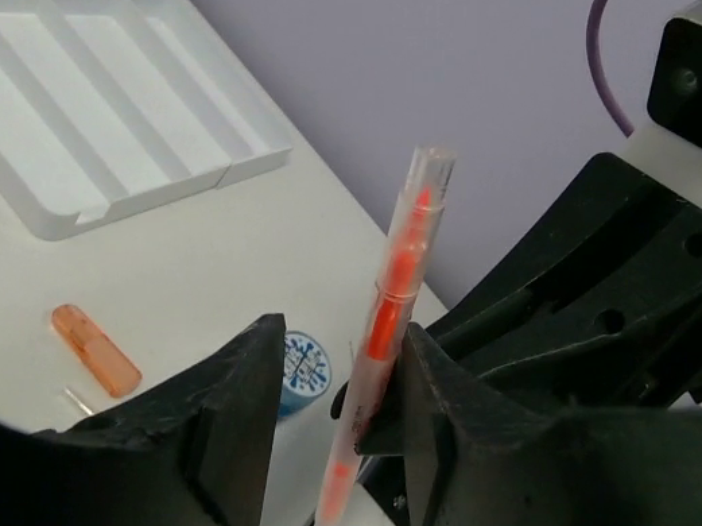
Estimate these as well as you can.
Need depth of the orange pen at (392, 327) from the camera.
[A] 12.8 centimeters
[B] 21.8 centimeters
[A] 12.8 centimeters
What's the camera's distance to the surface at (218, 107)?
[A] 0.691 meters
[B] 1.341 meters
[A] 0.691 meters
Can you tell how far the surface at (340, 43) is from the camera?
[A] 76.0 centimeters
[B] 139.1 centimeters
[A] 76.0 centimeters
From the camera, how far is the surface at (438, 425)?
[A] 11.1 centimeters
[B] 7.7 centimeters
[B] 7.7 centimeters
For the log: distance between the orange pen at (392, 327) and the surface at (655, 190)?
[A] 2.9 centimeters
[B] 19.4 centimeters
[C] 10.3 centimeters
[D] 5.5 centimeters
[C] 10.3 centimeters
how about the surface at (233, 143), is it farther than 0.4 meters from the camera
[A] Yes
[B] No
[A] Yes
